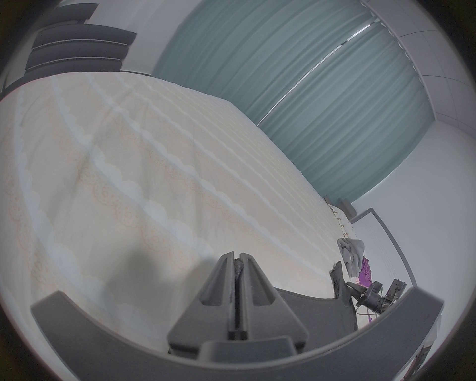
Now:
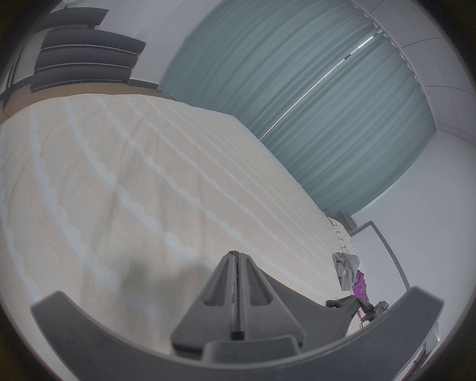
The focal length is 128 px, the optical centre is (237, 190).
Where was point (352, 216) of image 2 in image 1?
[352, 203]
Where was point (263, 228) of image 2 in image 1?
[270, 206]
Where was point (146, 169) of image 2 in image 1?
[130, 132]
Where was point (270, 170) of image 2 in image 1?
[270, 152]
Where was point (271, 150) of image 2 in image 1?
[269, 136]
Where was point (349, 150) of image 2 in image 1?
[348, 136]
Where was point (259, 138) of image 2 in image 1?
[257, 124]
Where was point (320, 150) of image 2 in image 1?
[319, 135]
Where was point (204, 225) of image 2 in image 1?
[200, 196]
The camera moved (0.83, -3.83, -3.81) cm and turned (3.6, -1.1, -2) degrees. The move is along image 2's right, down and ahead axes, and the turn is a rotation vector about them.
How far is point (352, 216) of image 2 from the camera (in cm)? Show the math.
Same point in image 1: (352, 203)
Lens distortion: too large to triangulate
Depth by eye: about 146.5 cm
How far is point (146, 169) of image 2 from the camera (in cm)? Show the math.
Same point in image 1: (130, 132)
Lens distortion: too large to triangulate
Depth by eye: about 17.2 cm
